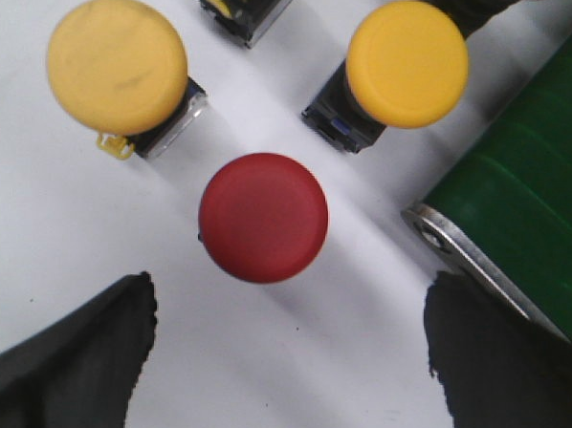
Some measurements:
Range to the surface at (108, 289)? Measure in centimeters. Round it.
It's 10 cm away.
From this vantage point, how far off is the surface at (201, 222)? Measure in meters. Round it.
Somewhere near 0.14 m.
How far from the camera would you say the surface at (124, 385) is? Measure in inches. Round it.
Approximately 4 in.
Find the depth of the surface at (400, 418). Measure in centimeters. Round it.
About 22 cm from the camera.
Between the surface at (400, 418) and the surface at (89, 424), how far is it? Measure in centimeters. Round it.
About 17 cm apart.
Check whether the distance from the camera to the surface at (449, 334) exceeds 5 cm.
yes
